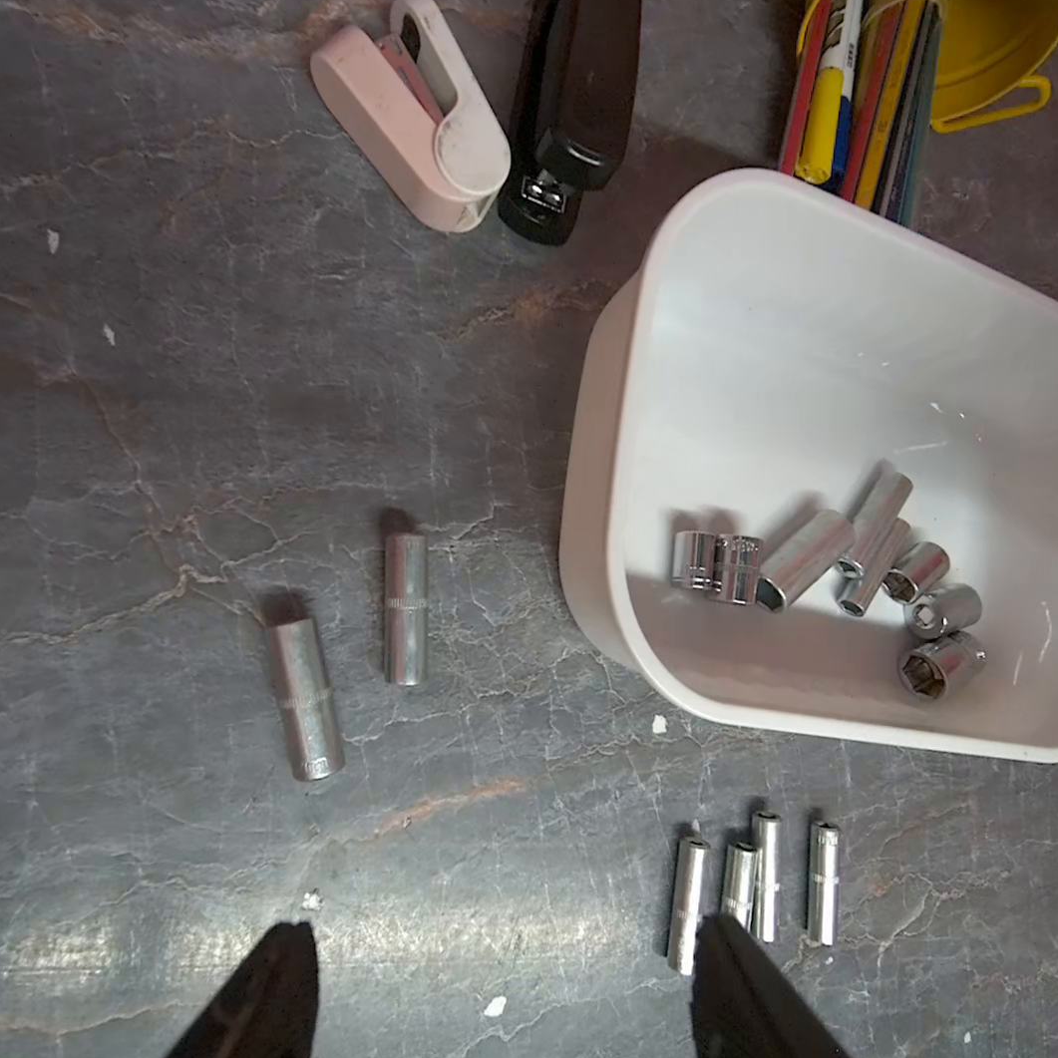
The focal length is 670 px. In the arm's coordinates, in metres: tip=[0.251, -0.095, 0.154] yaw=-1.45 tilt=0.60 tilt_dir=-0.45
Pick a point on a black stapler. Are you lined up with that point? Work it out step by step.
Black stapler: pixel (585, 24)
Going straight down, the gripper lands at: (356, 738)
Error right in the image ≈ 0.066 m
Error up in the image ≈ 0.220 m
Image right, in the arm's axes = (cos(yaw), sin(yaw)) = (cos(-1.45), sin(-1.45)) = (0.121, -0.993)
Image up, in the arm's axes = (-sin(yaw), cos(yaw)) = (0.993, 0.121)
Move = error right * image right + error up * image up = 0.066 * (0.121, -0.993) + 0.220 * (0.993, 0.121) = (0.226, -0.039) m
Target = tip + move = (0.251, -0.095) + (0.226, -0.039) = (0.477, -0.134) m
Distance to move = sqrt(0.226^2 + (-0.039)^2) = 0.229 m
Lined up (within 0.02 m)? 0.229 >= 0.02, so no
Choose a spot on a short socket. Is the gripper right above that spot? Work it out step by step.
Short socket: pixel (944, 660)
Going straight down, the gripper lands at: (356, 738)
Error right in the image ≈ 0.258 m
Error up in the image ≈ 0.018 m
Image right, in the arm's axes = (cos(yaw), sin(yaw)) = (cos(-1.45), sin(-1.45)) = (0.121, -0.993)
Image up, in the arm's axes = (-sin(yaw), cos(yaw)) = (0.993, 0.121)
Move = error right * image right + error up * image up = 0.258 * (0.121, -0.993) + 0.018 * (0.993, 0.121) = (0.049, -0.254) m
Target = tip + move = (0.251, -0.095) + (0.049, -0.254) = (0.300, -0.349) m
Distance to move = sqrt(0.049^2 + (-0.254)^2) = 0.259 m
Lined up (within 0.02 m)? 0.259 >= 0.02, so no
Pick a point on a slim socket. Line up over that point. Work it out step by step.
Slim socket: pixel (406, 547)
Going straight down, the gripper lands at: (356, 738)
Error right in the image ≈ 0.014 m
Error up in the image ≈ 0.061 m
Image right, in the arm's axes = (cos(yaw), sin(yaw)) = (cos(-1.45), sin(-1.45)) = (0.121, -0.993)
Image up, in the arm's axes = (-sin(yaw), cos(yaw)) = (0.993, 0.121)
Move = error right * image right + error up * image up = 0.014 * (0.121, -0.993) + 0.061 * (0.993, 0.121) = (0.062, -0.007) m
Target = tip + move = (0.251, -0.095) + (0.062, -0.007) = (0.313, -0.102) m
Distance to move = sqrt(0.062^2 + (-0.007)^2) = 0.062 m
Lined up to begin with (within 0.02 m)? 0.062 >= 0.02, so no
